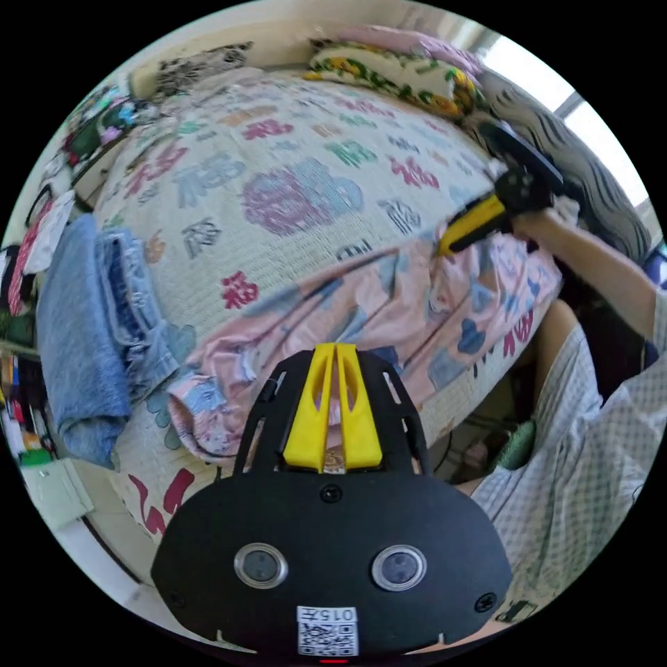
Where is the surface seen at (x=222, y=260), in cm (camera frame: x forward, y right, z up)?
(22.0, -15.2, 10.6)

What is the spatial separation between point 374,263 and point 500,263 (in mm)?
309

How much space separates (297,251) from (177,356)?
20.7cm

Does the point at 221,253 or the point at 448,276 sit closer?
the point at 221,253

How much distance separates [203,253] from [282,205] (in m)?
0.134

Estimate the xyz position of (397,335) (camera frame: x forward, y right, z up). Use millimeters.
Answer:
(242, 75, 7)

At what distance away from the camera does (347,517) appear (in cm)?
4.0

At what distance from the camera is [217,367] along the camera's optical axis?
7.93 inches

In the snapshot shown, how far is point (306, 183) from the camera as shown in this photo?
0.258m

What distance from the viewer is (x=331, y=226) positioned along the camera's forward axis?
0.825ft

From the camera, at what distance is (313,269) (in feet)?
0.787

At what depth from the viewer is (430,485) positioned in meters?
0.046

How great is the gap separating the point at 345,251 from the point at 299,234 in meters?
0.068

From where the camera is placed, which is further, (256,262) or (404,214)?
(404,214)

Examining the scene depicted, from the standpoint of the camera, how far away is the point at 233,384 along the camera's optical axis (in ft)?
0.653

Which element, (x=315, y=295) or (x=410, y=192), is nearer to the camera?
(x=315, y=295)

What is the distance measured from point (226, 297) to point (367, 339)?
0.182m

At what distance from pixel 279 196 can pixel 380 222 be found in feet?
0.531

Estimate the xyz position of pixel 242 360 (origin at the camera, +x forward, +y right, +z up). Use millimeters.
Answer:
(205, -107, -22)

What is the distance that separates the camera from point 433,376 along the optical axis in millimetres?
243

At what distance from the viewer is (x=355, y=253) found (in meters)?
0.251
